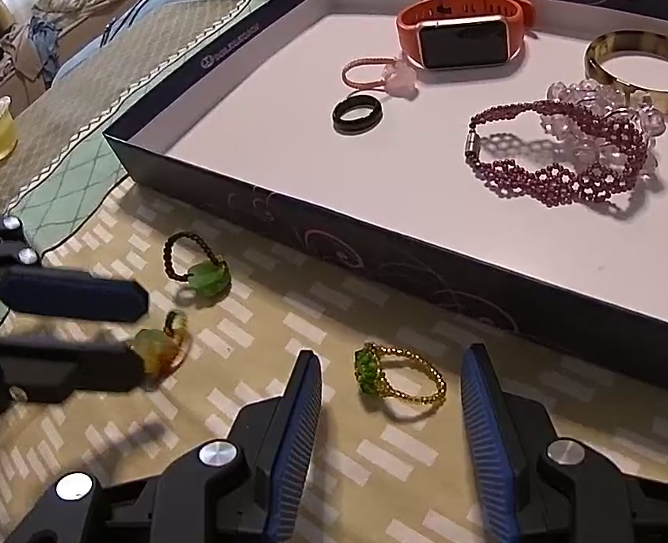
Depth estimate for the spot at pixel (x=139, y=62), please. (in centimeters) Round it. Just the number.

35

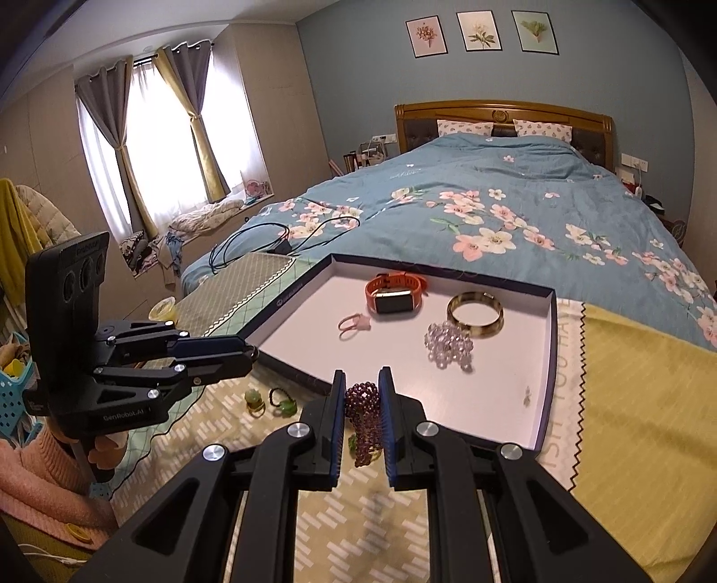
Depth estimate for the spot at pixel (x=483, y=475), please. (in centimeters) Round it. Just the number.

6

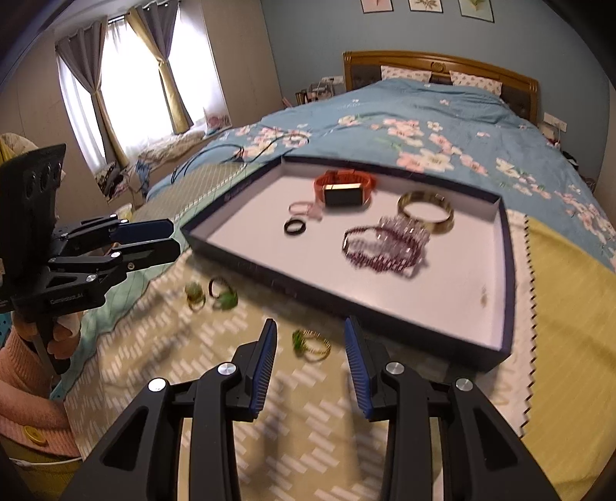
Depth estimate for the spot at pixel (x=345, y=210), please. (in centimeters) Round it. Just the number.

24

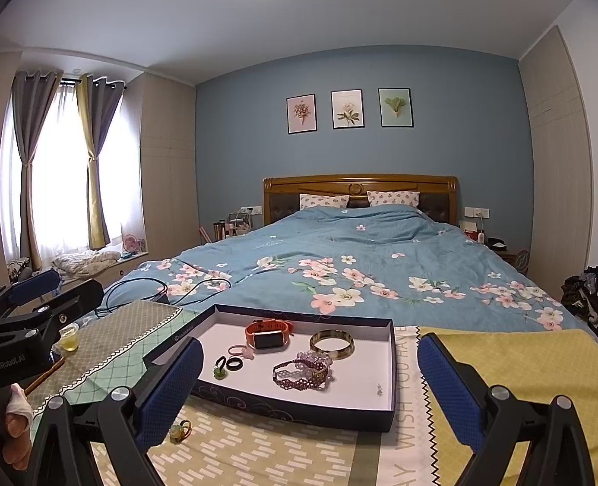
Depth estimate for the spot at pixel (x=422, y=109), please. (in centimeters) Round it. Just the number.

200

